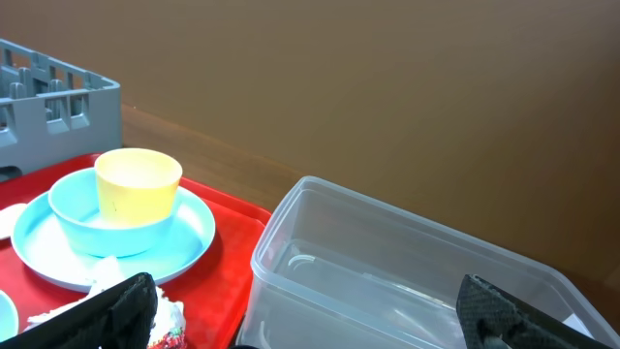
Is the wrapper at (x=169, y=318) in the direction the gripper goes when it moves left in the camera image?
Yes
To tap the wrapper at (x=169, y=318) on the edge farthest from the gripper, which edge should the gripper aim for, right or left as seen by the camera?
Left
